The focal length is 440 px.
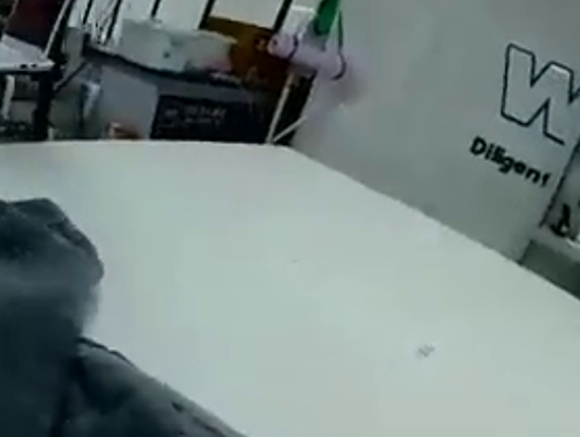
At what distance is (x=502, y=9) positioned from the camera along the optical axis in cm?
222.9

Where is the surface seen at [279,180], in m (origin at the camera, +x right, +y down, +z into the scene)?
(-0.023, -0.080, 0.920)

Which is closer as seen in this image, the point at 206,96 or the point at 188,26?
the point at 206,96

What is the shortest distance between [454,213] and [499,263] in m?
1.758

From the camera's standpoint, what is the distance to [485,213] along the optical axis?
244.3 centimetres

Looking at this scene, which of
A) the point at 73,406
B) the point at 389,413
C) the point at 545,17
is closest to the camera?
the point at 73,406

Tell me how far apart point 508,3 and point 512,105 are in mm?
663

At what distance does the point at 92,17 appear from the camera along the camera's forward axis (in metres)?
5.239

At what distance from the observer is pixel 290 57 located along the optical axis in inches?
88.15

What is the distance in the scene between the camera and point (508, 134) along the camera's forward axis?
7.668 feet

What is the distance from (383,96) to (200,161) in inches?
79.75

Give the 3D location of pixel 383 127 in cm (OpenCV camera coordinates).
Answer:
(57.2, -57.4, 267.0)

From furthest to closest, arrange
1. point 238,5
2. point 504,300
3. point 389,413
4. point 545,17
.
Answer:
point 238,5
point 545,17
point 504,300
point 389,413

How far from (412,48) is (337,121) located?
2.212 ft

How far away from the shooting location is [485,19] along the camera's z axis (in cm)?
228.9

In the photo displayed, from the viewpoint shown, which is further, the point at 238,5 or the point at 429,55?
the point at 238,5

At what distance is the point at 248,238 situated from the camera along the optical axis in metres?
0.594

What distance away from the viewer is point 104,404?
22.9 cm

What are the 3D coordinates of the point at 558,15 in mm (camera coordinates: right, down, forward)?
(1525, -1279, 2065)

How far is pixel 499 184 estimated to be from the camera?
94.01 inches

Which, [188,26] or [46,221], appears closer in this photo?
[46,221]

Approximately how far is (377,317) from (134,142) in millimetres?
622

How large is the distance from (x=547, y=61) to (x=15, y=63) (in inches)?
101.16
